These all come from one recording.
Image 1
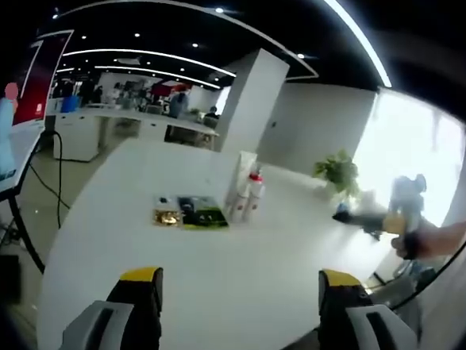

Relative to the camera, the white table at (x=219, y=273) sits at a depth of 27.1cm.
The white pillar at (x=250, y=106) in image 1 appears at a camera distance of 269.5cm.
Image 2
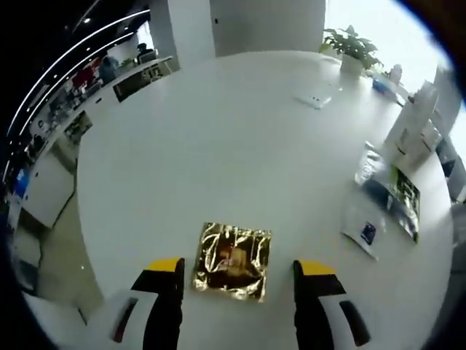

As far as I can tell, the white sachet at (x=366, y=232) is 12.1cm from the camera.
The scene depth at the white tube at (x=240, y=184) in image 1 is 43.3cm.
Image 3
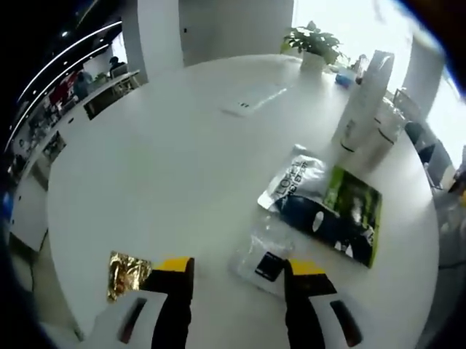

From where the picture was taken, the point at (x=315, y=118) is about 26.8cm away.
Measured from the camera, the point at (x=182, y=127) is 23.9cm away.
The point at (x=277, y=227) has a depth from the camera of 14.5cm.
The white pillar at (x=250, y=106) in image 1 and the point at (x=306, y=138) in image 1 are 117.6cm apart.
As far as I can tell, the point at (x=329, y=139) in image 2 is 19.3cm from the camera.
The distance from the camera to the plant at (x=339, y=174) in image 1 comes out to 101.0cm.
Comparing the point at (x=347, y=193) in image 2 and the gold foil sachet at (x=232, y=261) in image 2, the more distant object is the point at (x=347, y=193) in image 2.
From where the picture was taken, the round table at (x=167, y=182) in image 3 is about 17.5cm away.
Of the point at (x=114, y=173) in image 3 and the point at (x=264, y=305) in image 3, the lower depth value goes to the point at (x=264, y=305) in image 3.
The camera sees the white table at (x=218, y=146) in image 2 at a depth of 19.1cm.
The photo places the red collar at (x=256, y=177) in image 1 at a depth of 46.8cm.
